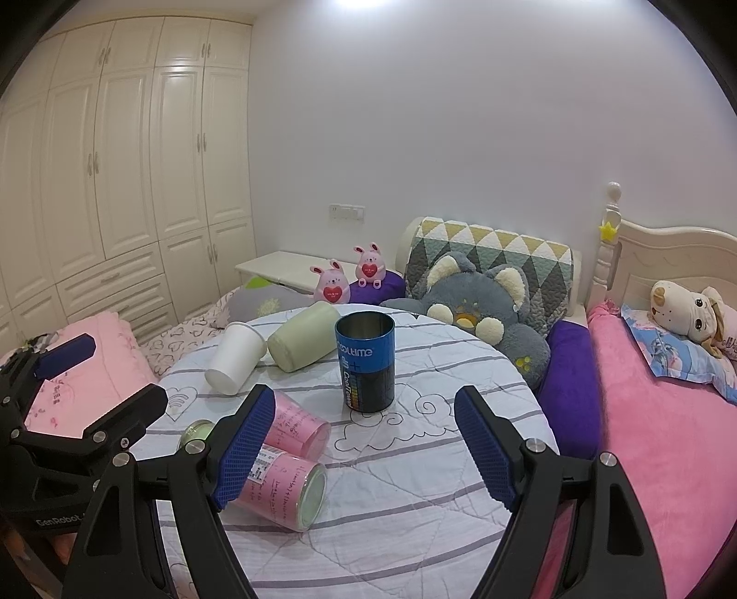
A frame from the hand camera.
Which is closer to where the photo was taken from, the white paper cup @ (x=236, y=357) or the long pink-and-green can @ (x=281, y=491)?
long pink-and-green can
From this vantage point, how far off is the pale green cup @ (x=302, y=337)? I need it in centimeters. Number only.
39.1
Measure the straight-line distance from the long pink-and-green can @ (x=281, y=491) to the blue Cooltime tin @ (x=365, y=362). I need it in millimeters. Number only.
157
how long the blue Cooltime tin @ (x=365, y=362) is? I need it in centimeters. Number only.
12.2
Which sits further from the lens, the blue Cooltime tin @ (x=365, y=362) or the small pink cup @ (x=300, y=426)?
blue Cooltime tin
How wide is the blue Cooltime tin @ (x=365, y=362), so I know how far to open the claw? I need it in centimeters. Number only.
6.1
